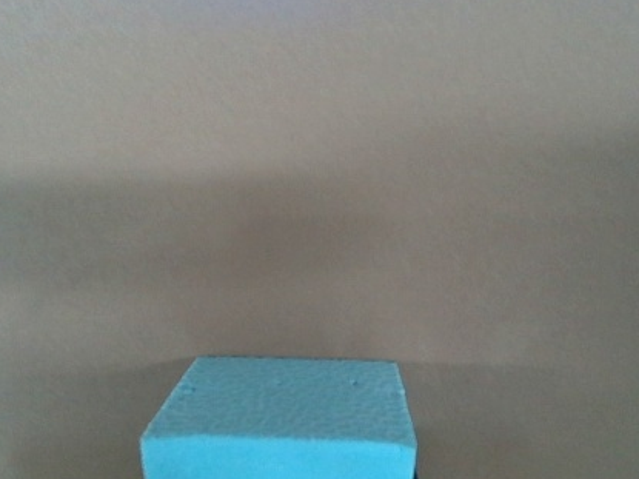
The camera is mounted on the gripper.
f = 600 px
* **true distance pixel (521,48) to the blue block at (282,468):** 113 mm
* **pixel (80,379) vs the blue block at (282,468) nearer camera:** the blue block at (282,468)
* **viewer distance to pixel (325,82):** 153 mm
